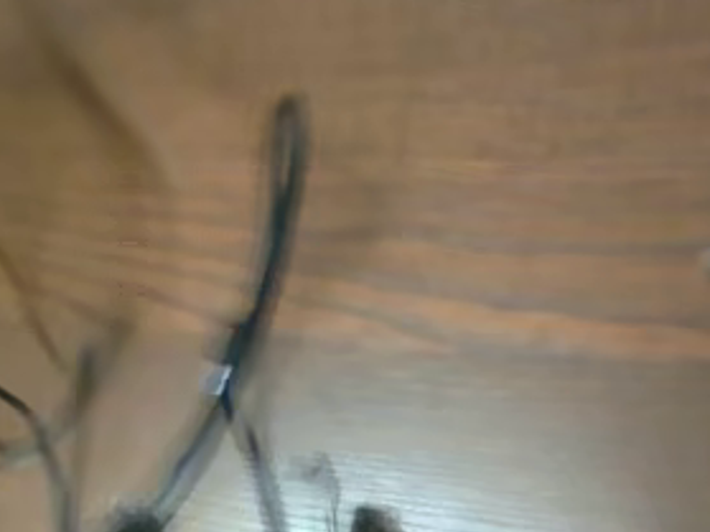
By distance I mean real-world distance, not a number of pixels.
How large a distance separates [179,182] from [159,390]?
11.2 cm

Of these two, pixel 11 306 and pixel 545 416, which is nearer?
pixel 545 416

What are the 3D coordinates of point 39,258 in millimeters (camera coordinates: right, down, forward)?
(-181, -5, 453)

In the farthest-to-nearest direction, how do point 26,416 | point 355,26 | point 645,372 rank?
point 26,416 > point 355,26 > point 645,372

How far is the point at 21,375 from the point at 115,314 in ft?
0.24

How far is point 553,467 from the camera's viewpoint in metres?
0.38

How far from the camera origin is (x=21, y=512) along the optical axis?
1.486ft

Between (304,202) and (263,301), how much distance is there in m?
0.05

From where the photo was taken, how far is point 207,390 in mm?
424

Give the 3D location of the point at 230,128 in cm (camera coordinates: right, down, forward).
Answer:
(-6.5, -7.1, 42.4)

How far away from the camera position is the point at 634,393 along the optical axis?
37.2 centimetres

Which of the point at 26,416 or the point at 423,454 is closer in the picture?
the point at 423,454

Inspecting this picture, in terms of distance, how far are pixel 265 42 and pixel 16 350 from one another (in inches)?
8.81

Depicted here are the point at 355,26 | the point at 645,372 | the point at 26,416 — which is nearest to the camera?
the point at 645,372

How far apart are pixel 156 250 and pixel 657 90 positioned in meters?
0.25

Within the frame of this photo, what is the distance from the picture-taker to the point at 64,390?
0.45 meters

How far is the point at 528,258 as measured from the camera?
0.39 metres

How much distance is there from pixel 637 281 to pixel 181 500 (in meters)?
0.25

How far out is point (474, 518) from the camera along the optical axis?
1.272 ft

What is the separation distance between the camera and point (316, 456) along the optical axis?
408 mm

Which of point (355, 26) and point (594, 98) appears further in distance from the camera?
point (355, 26)

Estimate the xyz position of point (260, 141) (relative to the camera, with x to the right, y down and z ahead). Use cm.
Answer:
(-4.9, -6.3, 41.9)

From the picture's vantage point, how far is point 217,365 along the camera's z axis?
1.387ft
